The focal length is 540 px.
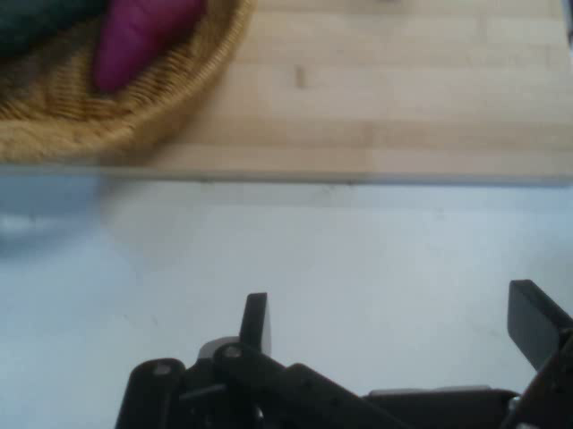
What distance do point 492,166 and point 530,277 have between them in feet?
0.288

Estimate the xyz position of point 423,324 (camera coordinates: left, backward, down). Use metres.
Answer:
(-0.096, -0.385, 0.079)

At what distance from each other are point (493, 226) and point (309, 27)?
0.216m

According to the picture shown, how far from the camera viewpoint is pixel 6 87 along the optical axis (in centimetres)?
40.7

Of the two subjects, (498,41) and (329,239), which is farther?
(498,41)

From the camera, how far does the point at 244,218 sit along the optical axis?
1.311 ft

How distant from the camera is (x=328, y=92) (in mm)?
429

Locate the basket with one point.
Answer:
[133,115]

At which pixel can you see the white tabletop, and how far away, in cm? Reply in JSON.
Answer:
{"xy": [287, 269], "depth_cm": 39.0}

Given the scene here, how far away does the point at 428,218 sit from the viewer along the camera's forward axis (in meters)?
0.408

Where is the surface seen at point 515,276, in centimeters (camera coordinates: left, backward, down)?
(-16.6, -39.9, 4.6)

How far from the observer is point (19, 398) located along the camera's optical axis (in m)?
0.355

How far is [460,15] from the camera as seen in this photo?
0.457 m

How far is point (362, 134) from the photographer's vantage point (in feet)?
1.381

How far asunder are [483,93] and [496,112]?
0.73 inches

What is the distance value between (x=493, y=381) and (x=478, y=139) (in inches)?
7.10

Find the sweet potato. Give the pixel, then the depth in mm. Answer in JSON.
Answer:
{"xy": [133, 40], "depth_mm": 385}

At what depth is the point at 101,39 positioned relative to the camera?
393mm
